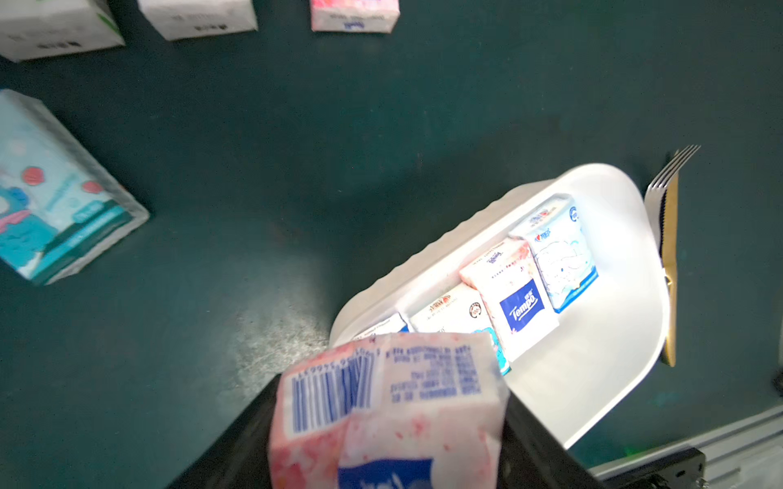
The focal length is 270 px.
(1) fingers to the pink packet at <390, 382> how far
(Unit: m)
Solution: 0.035 metres
